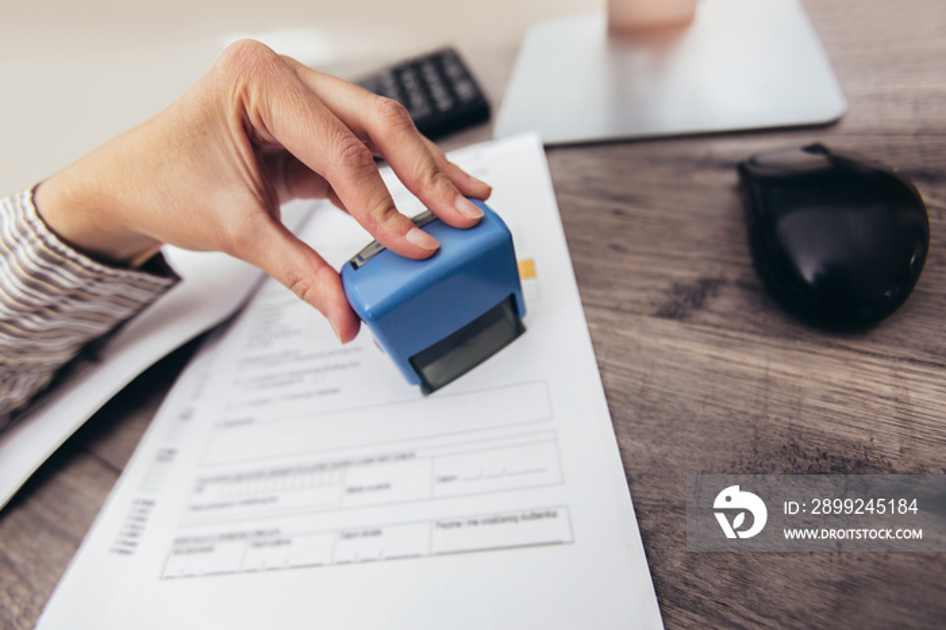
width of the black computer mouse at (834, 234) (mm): 66
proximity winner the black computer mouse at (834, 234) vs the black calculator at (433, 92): black computer mouse
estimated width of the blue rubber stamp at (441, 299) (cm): 5.8
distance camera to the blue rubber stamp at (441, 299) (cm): 20.0
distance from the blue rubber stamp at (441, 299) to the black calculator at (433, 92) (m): 0.203
